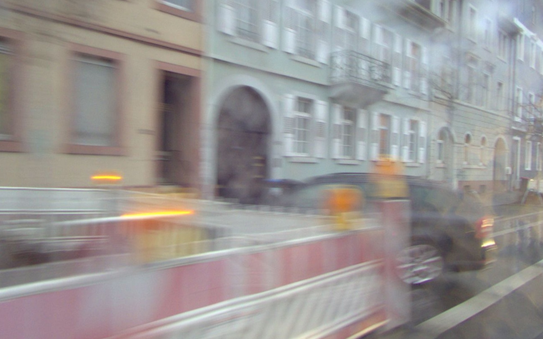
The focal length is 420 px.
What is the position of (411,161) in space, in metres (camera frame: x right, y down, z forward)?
(6.49, -0.35, 20.23)

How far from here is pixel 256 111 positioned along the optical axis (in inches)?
515

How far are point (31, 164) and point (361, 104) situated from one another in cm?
1256

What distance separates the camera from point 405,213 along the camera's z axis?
12.7 feet

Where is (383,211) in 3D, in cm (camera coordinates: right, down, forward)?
(99, 36, 381)

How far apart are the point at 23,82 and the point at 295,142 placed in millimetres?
8606

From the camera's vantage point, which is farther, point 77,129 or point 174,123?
point 174,123

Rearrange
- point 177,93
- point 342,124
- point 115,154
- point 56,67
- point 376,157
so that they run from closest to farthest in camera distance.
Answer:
point 56,67
point 115,154
point 177,93
point 342,124
point 376,157

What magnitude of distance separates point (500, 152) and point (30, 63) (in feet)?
103

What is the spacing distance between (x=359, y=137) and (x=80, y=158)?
11192mm

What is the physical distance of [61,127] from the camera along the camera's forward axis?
28.2 ft

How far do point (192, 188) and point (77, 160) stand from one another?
3259 millimetres

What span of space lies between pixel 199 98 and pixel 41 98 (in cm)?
410

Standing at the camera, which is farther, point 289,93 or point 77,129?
point 289,93

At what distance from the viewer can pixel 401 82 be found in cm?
1934

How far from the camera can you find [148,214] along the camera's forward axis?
5.92 metres

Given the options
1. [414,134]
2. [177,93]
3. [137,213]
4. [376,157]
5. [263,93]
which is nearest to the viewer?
[137,213]

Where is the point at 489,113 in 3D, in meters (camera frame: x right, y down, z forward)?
(13.68, -3.38, 27.77)

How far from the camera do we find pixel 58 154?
28.1 ft

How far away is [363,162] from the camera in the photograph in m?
17.4

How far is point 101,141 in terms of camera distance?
9.45 m

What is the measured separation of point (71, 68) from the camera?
8.74 meters
